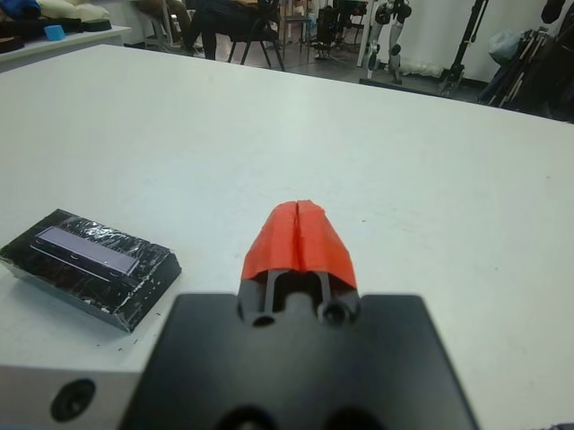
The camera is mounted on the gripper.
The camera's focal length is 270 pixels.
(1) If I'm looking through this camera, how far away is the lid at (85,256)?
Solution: 18.7 cm
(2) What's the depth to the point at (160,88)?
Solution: 51.4 cm
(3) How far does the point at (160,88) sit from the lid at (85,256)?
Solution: 45.4 cm
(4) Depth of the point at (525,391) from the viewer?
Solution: 16.0 cm
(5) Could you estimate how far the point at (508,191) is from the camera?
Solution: 31.4 cm
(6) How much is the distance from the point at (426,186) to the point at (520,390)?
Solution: 21.5 cm
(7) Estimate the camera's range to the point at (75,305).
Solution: 18.0 cm
